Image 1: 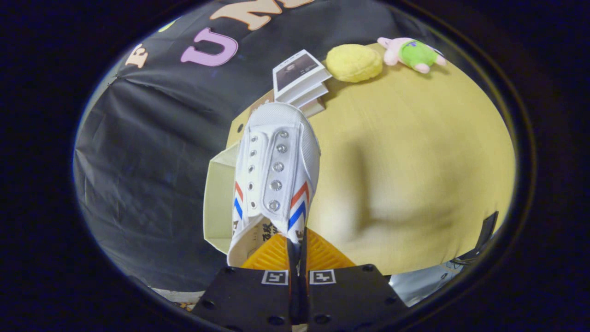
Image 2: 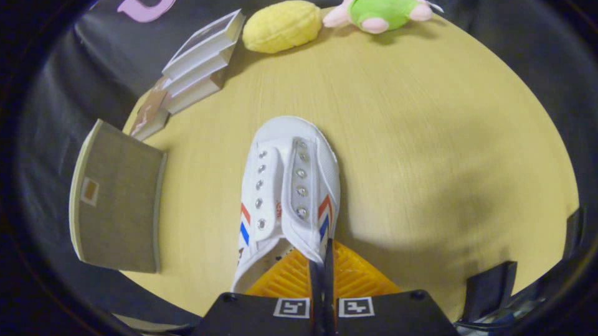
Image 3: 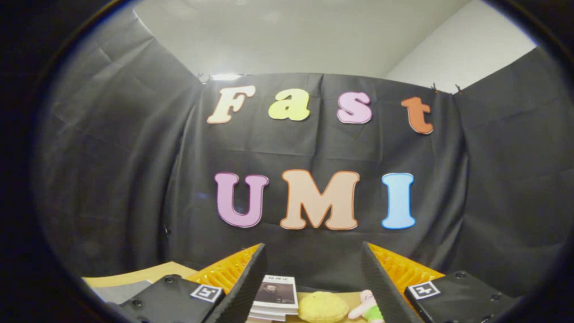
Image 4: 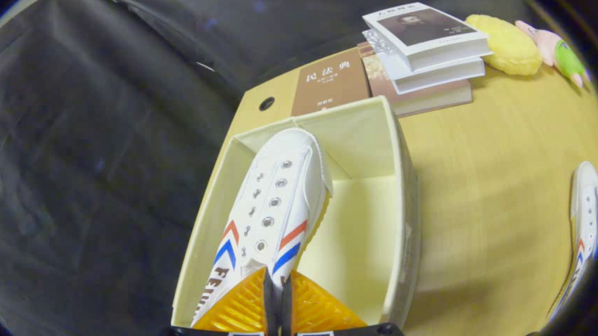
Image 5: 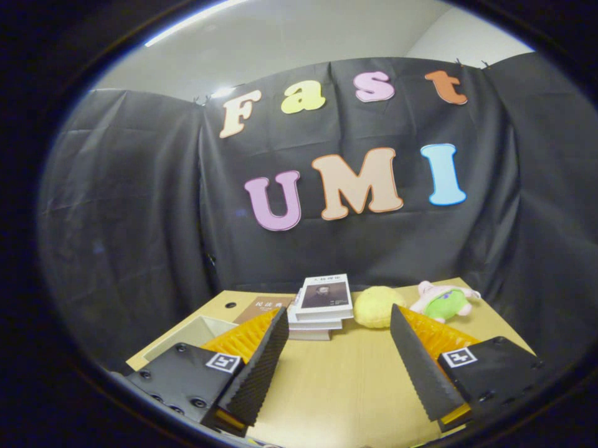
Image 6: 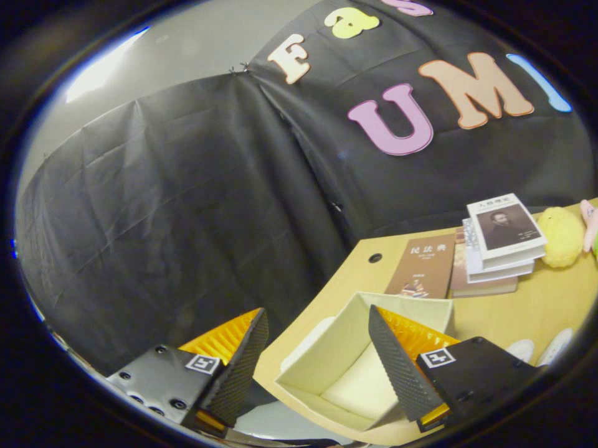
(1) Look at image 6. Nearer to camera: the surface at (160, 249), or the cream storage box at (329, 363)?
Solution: cream storage box at (329, 363)
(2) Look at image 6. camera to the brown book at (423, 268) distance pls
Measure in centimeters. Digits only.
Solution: 46.7
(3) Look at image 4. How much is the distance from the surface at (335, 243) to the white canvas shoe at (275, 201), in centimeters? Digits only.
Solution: 18.4
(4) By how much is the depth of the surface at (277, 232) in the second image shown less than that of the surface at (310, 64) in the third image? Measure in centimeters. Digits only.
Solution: 242.4
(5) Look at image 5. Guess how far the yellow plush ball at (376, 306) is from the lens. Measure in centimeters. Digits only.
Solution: 38.4
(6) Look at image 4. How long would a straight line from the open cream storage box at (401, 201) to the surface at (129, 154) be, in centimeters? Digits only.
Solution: 75.8
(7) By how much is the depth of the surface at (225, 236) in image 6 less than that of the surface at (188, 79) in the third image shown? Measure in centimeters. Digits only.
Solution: 38.7
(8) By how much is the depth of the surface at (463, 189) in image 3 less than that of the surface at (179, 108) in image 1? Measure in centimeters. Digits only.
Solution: 9.9
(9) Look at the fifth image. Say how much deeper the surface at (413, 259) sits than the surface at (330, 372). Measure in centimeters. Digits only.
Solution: 41.0
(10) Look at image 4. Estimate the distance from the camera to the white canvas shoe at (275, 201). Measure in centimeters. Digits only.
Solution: 15.4
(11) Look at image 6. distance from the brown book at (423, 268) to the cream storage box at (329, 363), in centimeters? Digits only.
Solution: 37.0
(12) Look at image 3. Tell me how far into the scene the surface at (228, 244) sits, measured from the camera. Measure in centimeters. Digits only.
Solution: 85.7
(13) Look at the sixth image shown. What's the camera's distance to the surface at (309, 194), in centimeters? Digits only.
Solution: 97.8
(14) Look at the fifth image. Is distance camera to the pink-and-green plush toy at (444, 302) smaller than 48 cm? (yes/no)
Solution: Yes
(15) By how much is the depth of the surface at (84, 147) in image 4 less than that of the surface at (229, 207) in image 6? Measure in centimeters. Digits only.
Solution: 33.4
